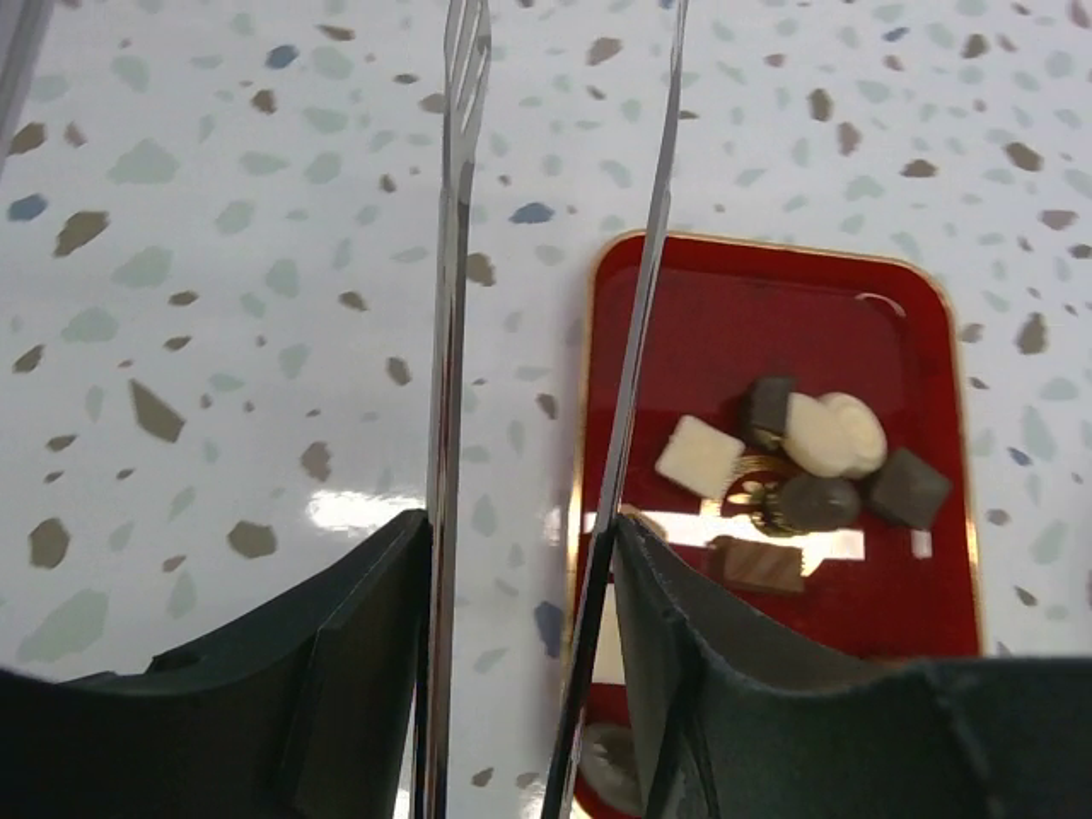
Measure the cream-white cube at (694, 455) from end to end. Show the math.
Physical size ≈ 2.8 cm
Edge pixels: (669, 443), (732, 474)
Apparent size = √((732 - 669)² + (474 - 443)²) = 70 px
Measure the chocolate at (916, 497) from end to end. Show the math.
Physical size ≈ 2.9 cm
Edge pixels: (879, 472), (937, 511)
Apparent size = √((937 - 879)² + (511 - 472)²) = 70 px
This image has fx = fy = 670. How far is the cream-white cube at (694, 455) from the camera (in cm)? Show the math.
Distance = focal length × physical size / apparent size = 670 × 2.8 / 70 = 26.8 cm
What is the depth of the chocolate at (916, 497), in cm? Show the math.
Distance = focal length × physical size / apparent size = 670 × 2.9 / 70 = 27.8 cm
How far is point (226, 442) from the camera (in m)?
0.270
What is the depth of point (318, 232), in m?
0.297
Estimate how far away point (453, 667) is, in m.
0.258
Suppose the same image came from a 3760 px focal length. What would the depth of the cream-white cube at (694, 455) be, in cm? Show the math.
Distance = focal length × physical size / apparent size = 3760 × 2.8 / 70 = 150.4 cm
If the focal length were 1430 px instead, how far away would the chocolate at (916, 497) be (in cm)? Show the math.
Distance = focal length × physical size / apparent size = 1430 × 2.9 / 70 = 59.2 cm
